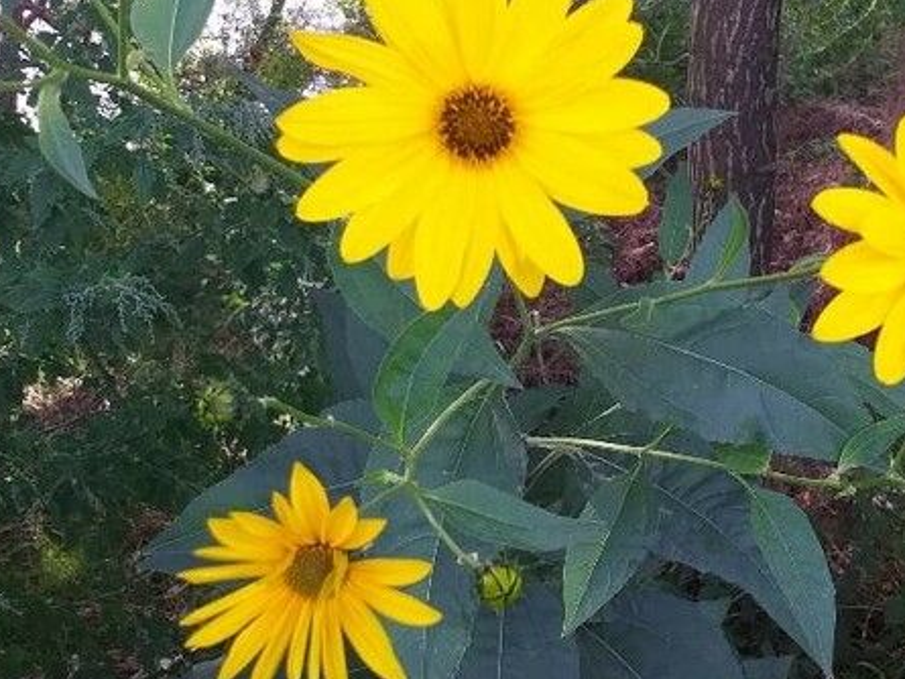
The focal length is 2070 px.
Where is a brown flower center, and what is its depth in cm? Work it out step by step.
Location: (476, 125)
Endpoints: (444, 102), (507, 145)
Span in pixels = √((507 - 444)² + (145 - 102)²) = 76 px
Actual span ≈ 1.6 cm
Distance from the camera = focal length · actual span / span in pixels = 2070 · 1.6 / 76 = 43.6 cm
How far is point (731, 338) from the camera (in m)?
0.549
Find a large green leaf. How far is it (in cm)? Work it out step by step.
Location: (725, 373)
Endpoints: (566, 328), (867, 417)
Span in pixels = √((867 - 566)² + (417 - 328)²) = 314 px
Actual span ≈ 8.3 cm
Distance from the camera = focal length · actual span / span in pixels = 2070 · 8.3 / 314 = 54.7 cm
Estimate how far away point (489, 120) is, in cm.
43.3
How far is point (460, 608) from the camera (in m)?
0.554
